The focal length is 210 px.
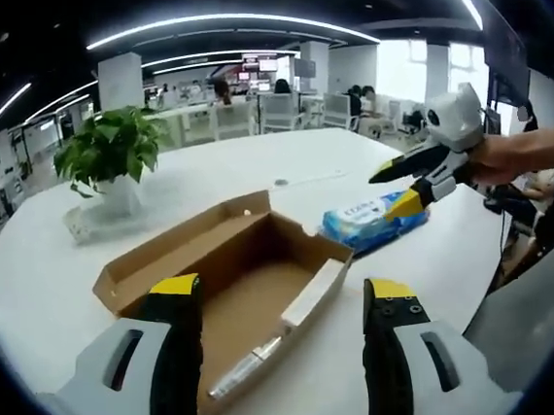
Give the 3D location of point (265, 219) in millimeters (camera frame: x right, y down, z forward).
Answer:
(-18, 19, 336)

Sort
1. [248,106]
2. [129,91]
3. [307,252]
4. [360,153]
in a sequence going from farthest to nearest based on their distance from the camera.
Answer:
1. [129,91]
2. [248,106]
3. [360,153]
4. [307,252]

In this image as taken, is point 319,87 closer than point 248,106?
No

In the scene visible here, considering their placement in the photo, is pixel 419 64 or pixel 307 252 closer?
pixel 307 252

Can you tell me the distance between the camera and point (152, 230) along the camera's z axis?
1.418ft

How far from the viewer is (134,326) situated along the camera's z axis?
5.5 centimetres

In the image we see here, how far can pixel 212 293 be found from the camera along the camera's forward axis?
29.6 cm

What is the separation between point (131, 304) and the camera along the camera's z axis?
7.31 inches

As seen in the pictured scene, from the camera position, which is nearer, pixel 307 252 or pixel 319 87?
pixel 307 252

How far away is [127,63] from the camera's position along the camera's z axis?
3.252 meters

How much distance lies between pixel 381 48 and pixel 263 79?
397.1cm

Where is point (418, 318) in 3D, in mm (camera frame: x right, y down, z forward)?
(60, 49, 63)

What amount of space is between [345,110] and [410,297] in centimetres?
313.5

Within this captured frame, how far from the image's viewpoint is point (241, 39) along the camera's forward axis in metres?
4.430

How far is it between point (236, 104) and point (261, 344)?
2396 millimetres

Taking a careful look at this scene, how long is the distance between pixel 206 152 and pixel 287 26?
5.355 meters

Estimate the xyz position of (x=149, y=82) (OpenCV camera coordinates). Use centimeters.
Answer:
(-395.9, -375.7, 454.0)

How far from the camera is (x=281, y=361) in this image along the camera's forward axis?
215mm

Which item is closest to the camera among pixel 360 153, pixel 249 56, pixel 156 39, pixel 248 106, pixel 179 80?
pixel 360 153

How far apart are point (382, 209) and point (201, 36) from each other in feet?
19.743

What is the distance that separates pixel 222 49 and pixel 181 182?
6.399 meters

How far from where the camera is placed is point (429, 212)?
425 mm

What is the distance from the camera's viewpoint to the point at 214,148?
944 mm
